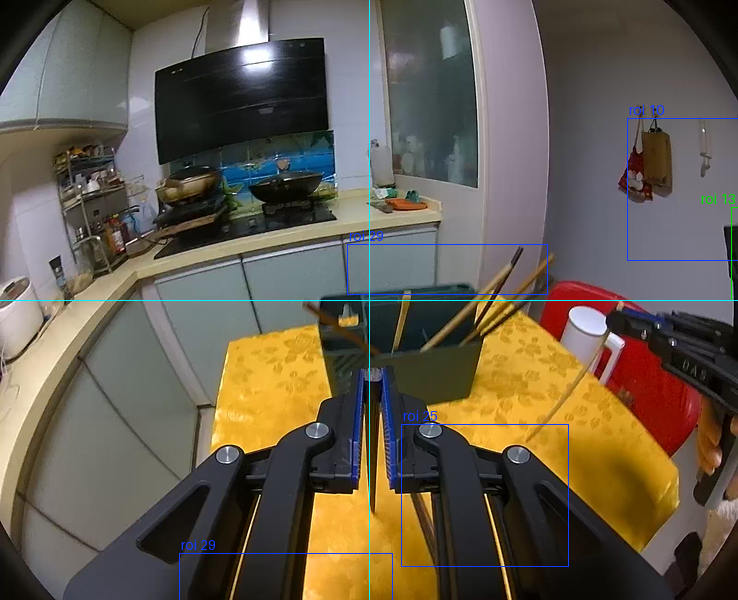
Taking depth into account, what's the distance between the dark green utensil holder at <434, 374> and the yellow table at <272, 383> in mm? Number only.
275

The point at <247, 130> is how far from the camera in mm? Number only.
1033

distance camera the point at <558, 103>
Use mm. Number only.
1371

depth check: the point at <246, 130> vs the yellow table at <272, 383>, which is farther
point at <246, 130>

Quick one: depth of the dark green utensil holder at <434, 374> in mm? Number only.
370

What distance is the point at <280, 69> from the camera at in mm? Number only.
920

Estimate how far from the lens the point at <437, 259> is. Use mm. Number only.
1145

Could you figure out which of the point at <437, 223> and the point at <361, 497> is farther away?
point at <437, 223>

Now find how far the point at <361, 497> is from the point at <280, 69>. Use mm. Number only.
1516

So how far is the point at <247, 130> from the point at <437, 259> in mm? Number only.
1041

